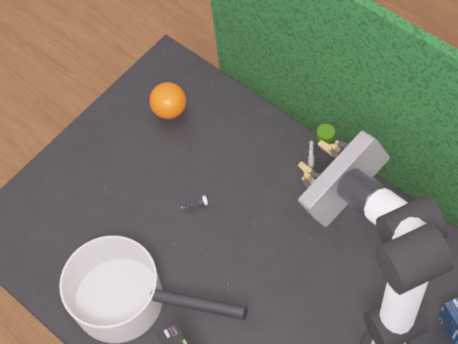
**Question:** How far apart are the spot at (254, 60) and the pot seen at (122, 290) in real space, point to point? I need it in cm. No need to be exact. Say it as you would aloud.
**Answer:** Seventy-one centimetres.

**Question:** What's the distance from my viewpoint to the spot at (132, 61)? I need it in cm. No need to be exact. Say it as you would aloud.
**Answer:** Two hundred seventy-seven centimetres.

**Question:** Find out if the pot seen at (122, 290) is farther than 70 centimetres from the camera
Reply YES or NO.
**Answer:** YES.

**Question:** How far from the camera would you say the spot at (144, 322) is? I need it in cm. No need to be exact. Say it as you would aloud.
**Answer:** One hundred forty-one centimetres.

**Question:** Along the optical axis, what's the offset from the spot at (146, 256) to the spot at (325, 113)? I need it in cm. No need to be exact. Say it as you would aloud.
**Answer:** Forty-three centimetres.

